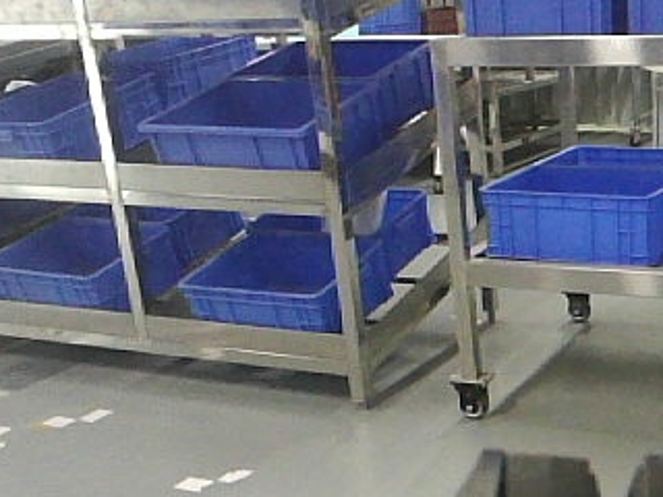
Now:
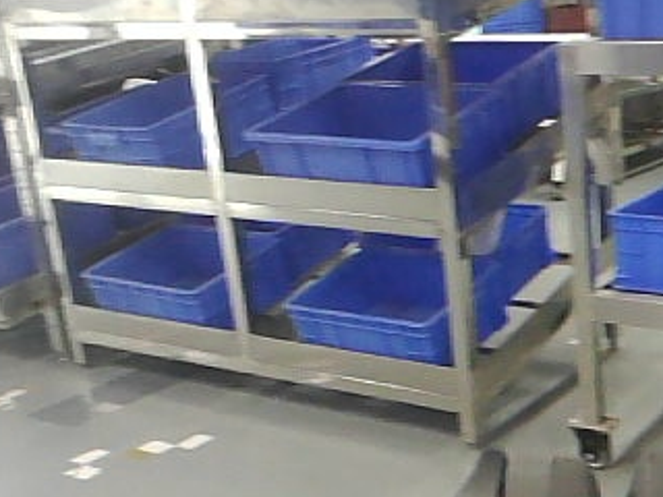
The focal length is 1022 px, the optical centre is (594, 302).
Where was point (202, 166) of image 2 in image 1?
[96, 158]
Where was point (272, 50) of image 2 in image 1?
[158, 50]
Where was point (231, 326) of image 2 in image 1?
[126, 308]
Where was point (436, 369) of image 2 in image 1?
[326, 337]
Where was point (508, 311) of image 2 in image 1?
[392, 287]
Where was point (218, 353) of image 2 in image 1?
[114, 334]
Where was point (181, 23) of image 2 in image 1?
[75, 24]
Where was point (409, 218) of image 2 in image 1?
[297, 199]
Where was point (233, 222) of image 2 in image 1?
[127, 210]
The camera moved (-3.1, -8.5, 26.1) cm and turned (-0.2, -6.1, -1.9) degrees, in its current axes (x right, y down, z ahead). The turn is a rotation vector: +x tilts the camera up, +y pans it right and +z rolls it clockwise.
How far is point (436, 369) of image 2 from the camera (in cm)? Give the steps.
Match in image 1: (326, 337)
Lens distortion: small
Without the rotation = (326, 337) rotated by (0.2, 6.1, 1.9) degrees = (439, 326)
Disparity in y = 326 − 369 = -43 px
Pixels from centre = 326 − 302 = 24 px
Depth = (focal length × move down − pixels from centre × move ahead) ÷ disparity = (1022 × (-8.5) − 24 × 26.1) ÷ (-43) = (-8687 − 626.4) ÷ (-43) = -9313.4 ÷ (-43) = 216.6 cm
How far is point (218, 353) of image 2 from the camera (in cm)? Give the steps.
Match in image 1: (114, 334)
Lens distortion: small
Without the rotation = (114, 334) rotated by (0.2, 6.1, 1.9) degrees = (240, 316)
Disparity in y = 316 − 353 = -37 px
Pixels from centre = 316 − 302 = 14 px
Depth = (focal length × move down − pixels from centre × move ahead) ÷ disparity = (1022 × (-8.5) − 14 × 26.1) ÷ (-37) = (-8687 − 365.4) ÷ (-37) = -9052.4 ÷ (-37) = 244.7 cm
